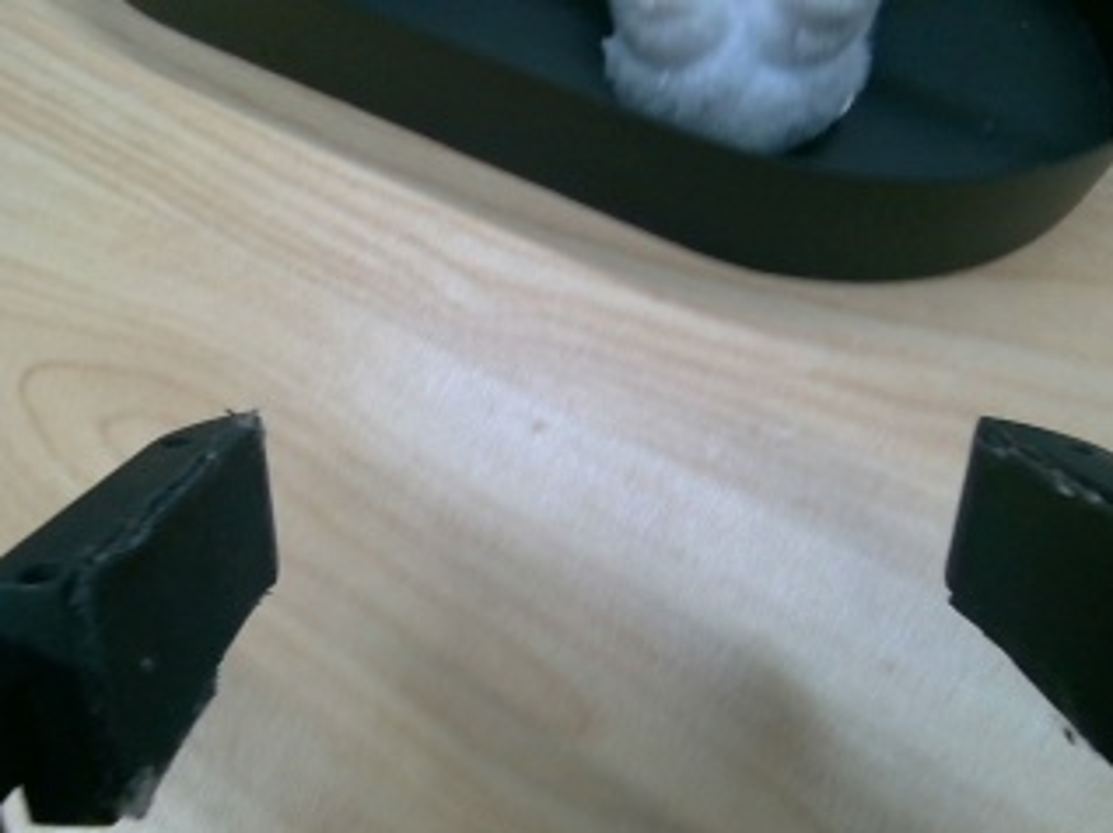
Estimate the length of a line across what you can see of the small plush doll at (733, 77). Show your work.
True span ~ 5.6 cm
Endpoints: (610, 77), (866, 77)
Span in the image = 866 - 610 = 256 px
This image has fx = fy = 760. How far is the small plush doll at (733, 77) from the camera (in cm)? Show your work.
Depth = focal length * true span / span in the image = 760 * 5.6 / 256 = 16.6 cm
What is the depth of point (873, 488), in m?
0.137
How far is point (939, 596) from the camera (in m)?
0.128
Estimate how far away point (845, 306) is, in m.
0.157
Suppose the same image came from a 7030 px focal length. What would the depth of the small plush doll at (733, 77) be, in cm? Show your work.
Depth = focal length * true span / span in the image = 7030 * 5.6 / 256 = 153.8 cm
